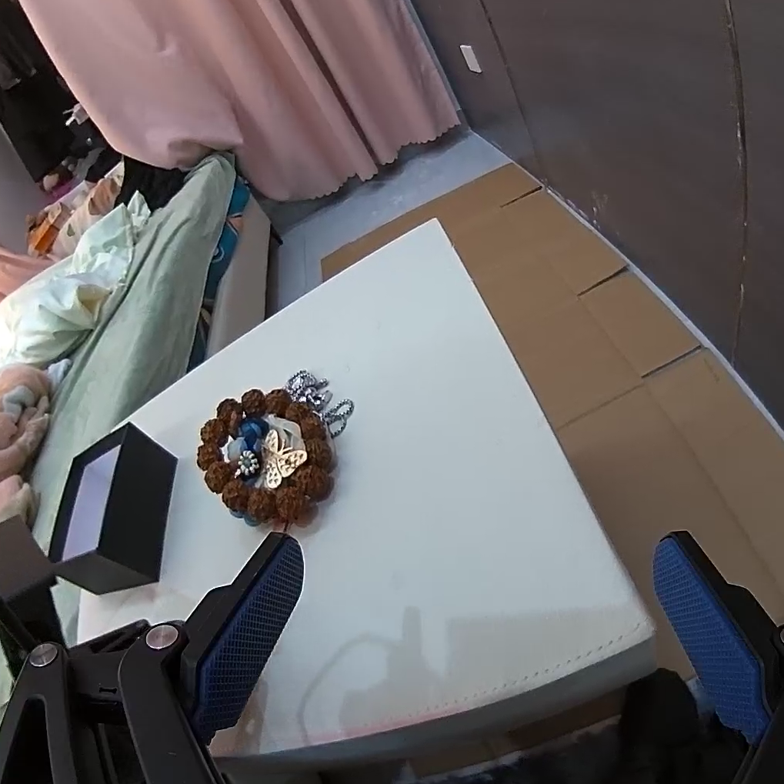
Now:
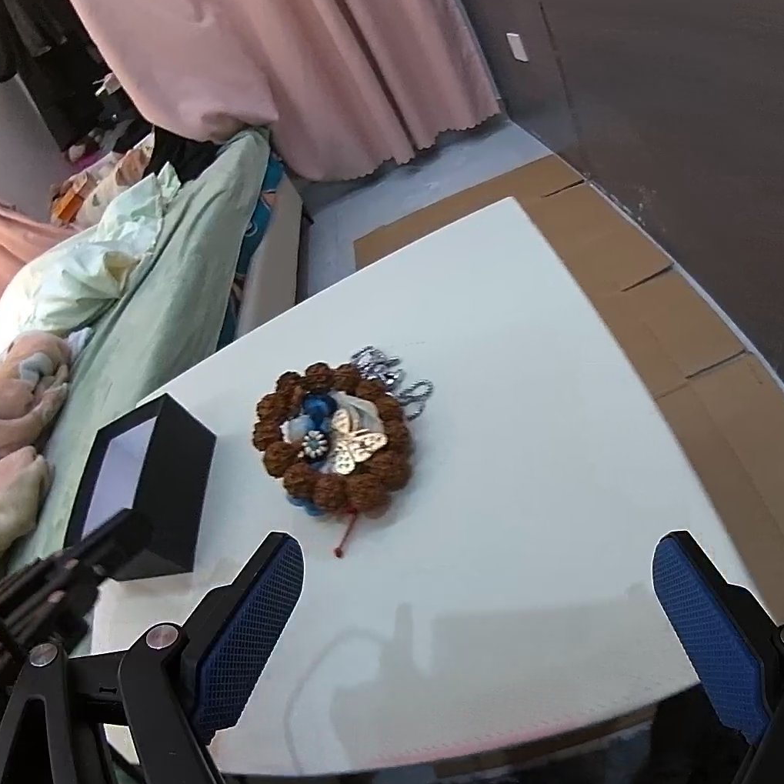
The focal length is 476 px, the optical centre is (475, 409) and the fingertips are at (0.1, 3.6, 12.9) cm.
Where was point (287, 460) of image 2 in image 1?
[224, 478]
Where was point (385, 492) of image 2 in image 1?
[309, 502]
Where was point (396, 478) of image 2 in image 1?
[317, 490]
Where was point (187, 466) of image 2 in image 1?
[151, 486]
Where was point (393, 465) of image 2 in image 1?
[313, 479]
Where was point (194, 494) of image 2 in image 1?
[158, 511]
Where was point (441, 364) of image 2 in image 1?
[365, 384]
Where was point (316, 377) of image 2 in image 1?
[250, 402]
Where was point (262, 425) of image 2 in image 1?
[205, 448]
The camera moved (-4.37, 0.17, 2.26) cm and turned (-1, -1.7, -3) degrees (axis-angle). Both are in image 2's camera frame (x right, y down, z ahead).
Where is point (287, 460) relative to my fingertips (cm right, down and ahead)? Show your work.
In image 1: (224, 478)
Lens distortion: too large to triangulate
Depth by eye ≈ 23.2 cm
Right of the camera ≈ -9.7 cm
Down from the camera ≈ 2.6 cm
Offset = (right, down, depth) - fingertips = (-9.7, 2.6, 23.2) - (0.1, 3.6, 12.9) = (-9.8, -1.0, 10.3) cm
Would the fingertips close on that exact spot? no
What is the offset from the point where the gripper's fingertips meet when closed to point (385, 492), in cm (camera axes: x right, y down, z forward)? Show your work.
In image 1: (309, 502)
Lens distortion: too large to triangulate
Depth by eye ≈ 23.7 cm
Right of the camera = (x - centre x) × depth / focal length = (385 - 475) × 23.7 / 476 = -4.5 cm
Down from the camera = (y - centre y) × depth / focal length = (492 - 409) × 23.7 / 476 = 4.1 cm
Offset = (right, down, depth) - fingertips = (-4.5, 4.1, 23.7) - (0.1, 3.6, 12.9) = (-4.6, 0.5, 10.8) cm
Would the fingertips close on that exact spot? no
